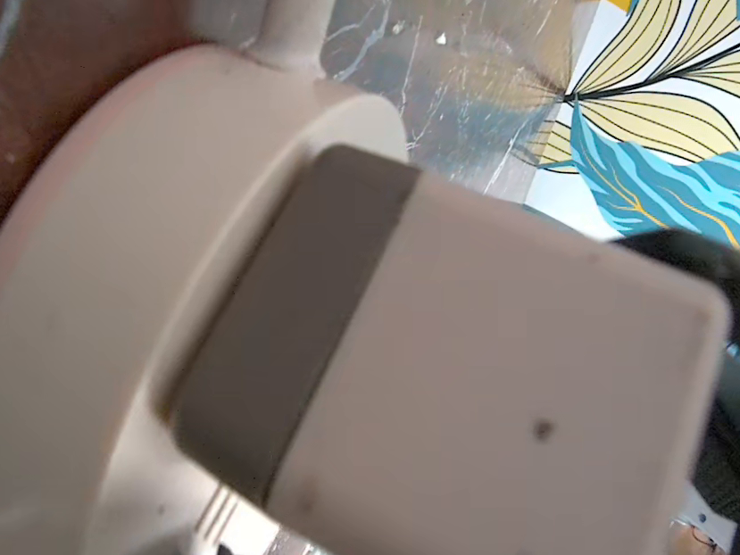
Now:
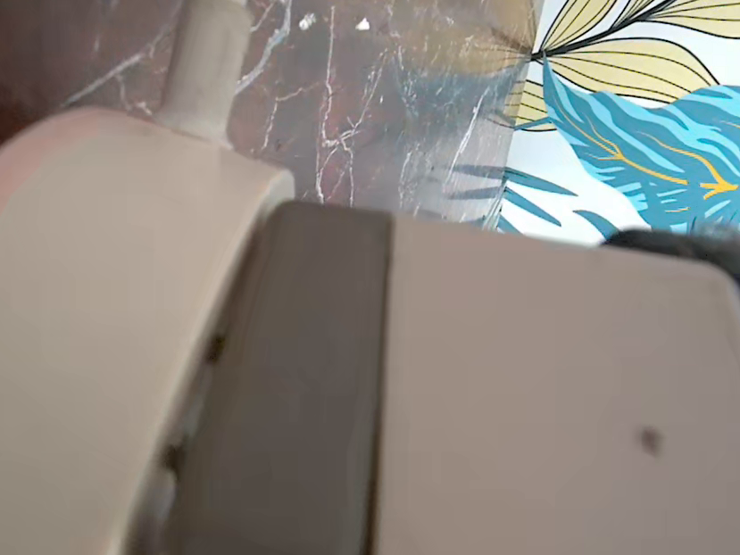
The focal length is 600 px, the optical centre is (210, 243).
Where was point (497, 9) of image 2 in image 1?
[541, 45]
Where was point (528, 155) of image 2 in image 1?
[548, 195]
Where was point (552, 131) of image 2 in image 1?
[574, 174]
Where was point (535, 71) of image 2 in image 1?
[565, 113]
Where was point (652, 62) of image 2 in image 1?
[682, 119]
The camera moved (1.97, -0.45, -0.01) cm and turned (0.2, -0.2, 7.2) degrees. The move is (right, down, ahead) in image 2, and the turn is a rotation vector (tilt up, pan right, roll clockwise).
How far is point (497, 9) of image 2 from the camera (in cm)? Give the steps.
Same point in image 1: (541, 45)
Lens distortion: small, but non-square pixels can throw off triangulation
Estimated depth ≈ 45.0 cm
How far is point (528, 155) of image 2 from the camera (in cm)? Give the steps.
Same point in image 1: (548, 195)
Lens distortion: small
Corrected for the turn = (548, 195) rotated by (-0.2, 0.2, -7.2) degrees = (542, 155)
Shift in x = 542 - 528 = 14 px
Pixels from centre = 542 - 210 = 332 px
Depth = (focal length × move right - pixels from centre × move ahead) / shift = (600 × 1.97 - 332 × (-0.01)) / 14 = (1182 - (-3.32)) / 14 = 1185.32 / 14 = 84.7 cm
